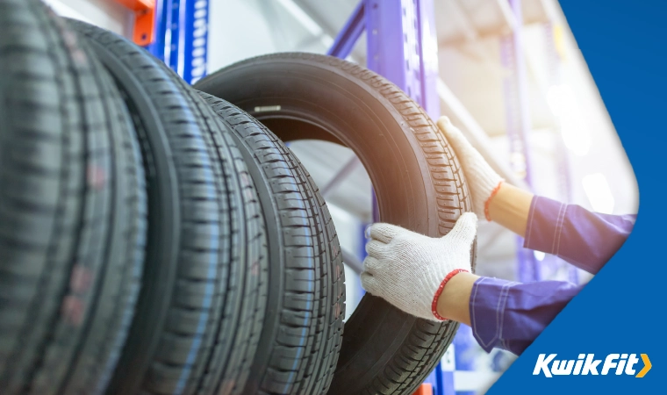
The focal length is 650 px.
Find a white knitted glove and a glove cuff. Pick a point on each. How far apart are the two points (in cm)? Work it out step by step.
White knitted glove: at (416, 264), depth ≈ 94.7 cm
Glove cuff: at (441, 291), depth ≈ 92.5 cm
Offset across the image ≈ 4.9 cm
Depth offset = 94.7 - 92.5 = 2.2 cm
Total distance = sqrt(offset across the image^2 + depth offset^2) = sqrt(4.9^2 + 2.2^2) = 5.4 cm
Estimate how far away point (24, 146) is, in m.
0.55
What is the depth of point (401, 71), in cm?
133.6
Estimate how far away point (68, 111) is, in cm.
57.4
